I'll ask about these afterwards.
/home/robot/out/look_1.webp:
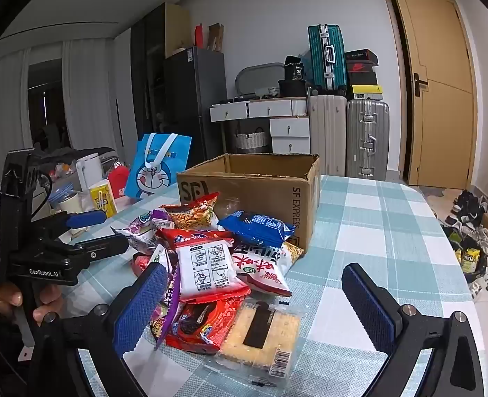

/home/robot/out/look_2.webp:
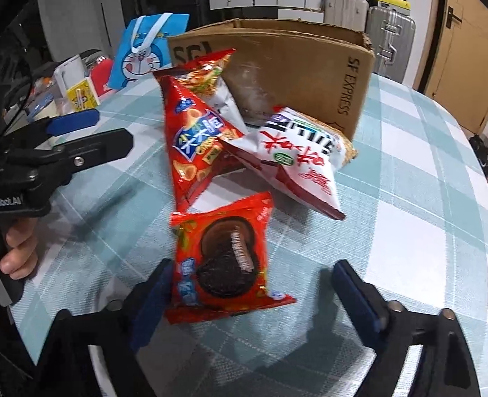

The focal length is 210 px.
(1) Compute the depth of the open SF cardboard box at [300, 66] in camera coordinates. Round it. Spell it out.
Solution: six inches
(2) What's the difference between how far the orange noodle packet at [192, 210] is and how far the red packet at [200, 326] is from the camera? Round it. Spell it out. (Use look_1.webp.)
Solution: five inches
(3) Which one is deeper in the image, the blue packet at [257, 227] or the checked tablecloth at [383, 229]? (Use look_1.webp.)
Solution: the checked tablecloth
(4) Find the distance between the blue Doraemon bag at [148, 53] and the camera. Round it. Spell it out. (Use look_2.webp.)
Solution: twenty inches
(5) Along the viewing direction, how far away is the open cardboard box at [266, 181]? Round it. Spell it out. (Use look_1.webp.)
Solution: eleven inches
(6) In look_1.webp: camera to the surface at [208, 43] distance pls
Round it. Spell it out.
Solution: ninety-seven inches
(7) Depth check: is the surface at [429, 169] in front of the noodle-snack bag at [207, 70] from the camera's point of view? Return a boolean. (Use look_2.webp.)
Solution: false
